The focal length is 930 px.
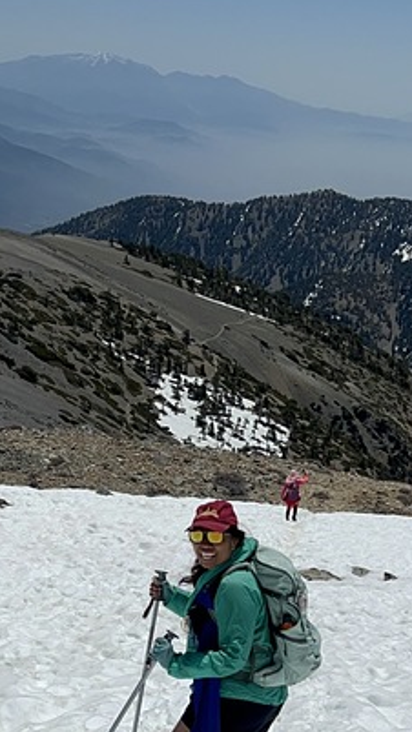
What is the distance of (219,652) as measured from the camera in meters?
5.71

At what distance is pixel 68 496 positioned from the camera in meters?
28.4

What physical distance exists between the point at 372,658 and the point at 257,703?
7.97 m

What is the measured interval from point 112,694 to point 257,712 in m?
4.36

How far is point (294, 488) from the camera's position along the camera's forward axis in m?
30.4

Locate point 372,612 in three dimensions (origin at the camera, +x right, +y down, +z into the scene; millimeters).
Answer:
(3123, 4628, 17045)

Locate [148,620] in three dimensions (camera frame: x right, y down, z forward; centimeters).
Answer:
(-86, 384, 1366)

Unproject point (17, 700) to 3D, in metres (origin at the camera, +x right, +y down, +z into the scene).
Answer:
(-2.02, 3.57, 9.52)

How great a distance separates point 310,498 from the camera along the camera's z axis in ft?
118

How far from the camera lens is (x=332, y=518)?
31754mm

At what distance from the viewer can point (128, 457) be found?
36.9m

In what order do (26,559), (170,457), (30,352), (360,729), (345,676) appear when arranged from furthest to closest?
(30,352) > (170,457) > (26,559) > (345,676) > (360,729)

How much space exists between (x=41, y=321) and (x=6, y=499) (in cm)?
5472

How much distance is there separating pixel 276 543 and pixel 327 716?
50.4ft

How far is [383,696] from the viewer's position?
11.2m

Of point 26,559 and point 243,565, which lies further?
point 26,559

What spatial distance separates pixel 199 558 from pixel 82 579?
37.5 feet

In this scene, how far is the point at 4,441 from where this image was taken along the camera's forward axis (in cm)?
3629

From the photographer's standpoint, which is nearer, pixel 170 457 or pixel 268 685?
pixel 268 685

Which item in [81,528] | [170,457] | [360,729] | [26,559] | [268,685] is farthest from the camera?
[170,457]

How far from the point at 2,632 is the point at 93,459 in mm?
23195

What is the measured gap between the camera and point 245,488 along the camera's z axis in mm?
36011

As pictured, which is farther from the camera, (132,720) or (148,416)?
(148,416)
